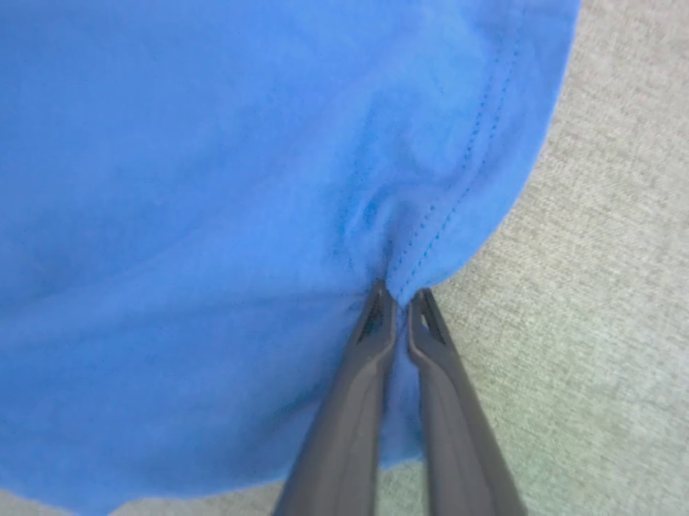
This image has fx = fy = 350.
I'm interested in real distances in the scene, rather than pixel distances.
What distance is there between the spot at (13, 494) and the spot at (659, 84)? No need to be exact.
218 millimeters.
What's the 3D distance the spot at (240, 49) to the spot at (644, 165)? No need to be exact.
118 millimeters.
What is the Euclidean distance between the spot at (453, 23) and the spot at (317, 343)? No need to be exact.
94 millimeters.
Please verify whether the lens is less than 230 millimeters from the spot at (659, 84). (Y/N)
Y.
Camera-to-spot at (644, 165) range? No need to be exact.
91 millimeters.
What distance is the spot at (682, 333) from the camera at? No need to be exact.
87 millimeters.
Distance of the spot at (453, 23) from camera < 60 millimeters? (Y/N)
N.
Estimate depth: the spot at (13, 494). No need to be exact.
102 millimeters.
